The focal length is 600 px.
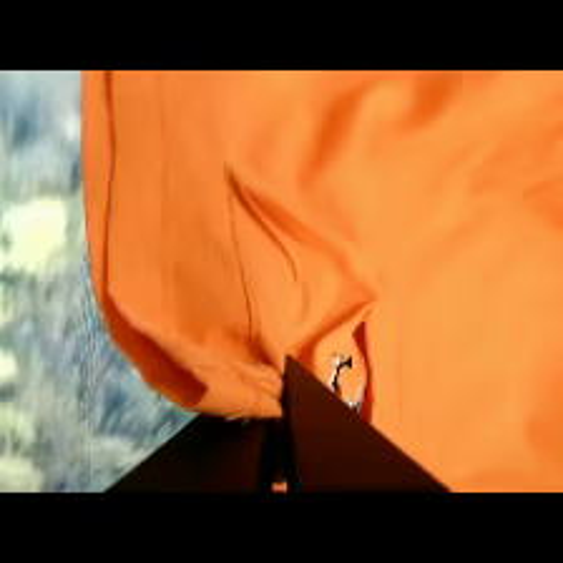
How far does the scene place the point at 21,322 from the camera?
242mm

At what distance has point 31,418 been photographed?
0.819 feet

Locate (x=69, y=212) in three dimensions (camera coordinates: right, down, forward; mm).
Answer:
(-77, -32, 241)

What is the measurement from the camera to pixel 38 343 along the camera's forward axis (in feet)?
0.806

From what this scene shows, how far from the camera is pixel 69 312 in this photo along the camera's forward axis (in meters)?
0.248

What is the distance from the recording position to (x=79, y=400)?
0.255 m

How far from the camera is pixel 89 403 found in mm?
257

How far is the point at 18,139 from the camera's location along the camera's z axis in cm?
22.9

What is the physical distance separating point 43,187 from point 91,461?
0.388 ft

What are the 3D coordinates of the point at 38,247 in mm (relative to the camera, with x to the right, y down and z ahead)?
(-89, -17, 239)

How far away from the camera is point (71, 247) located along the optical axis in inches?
9.61

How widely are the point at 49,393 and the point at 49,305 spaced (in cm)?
3.7

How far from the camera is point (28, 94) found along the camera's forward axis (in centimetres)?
22.7

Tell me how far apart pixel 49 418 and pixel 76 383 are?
18 mm

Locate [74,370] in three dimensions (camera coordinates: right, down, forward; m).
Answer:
(-0.079, 0.033, 0.253)
